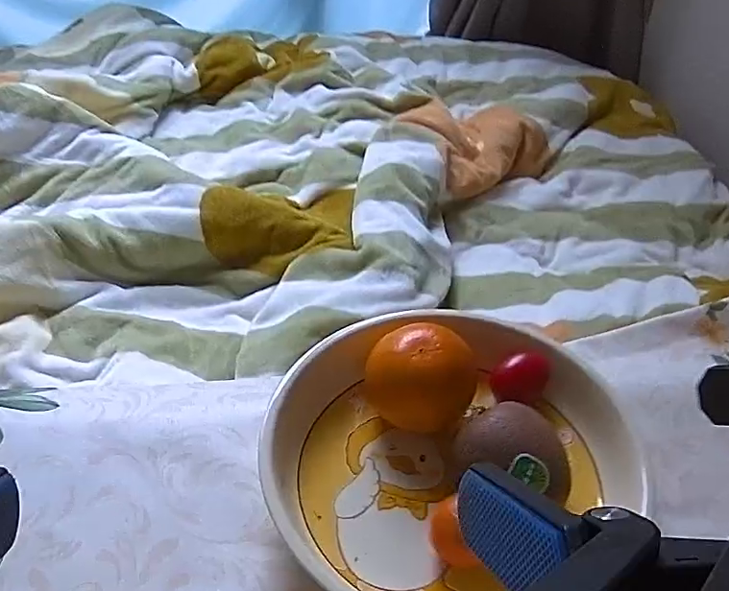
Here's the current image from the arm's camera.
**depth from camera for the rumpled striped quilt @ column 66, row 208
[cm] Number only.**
76.8

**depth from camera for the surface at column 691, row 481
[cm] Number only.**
37.8

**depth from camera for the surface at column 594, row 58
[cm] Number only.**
147.4

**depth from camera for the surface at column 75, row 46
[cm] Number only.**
109.7

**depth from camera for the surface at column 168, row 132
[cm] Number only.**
99.5

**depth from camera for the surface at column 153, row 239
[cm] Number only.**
73.5

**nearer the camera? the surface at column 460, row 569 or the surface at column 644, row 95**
surface at column 460, row 569

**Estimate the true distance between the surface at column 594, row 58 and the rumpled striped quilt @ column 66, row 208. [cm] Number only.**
119.0

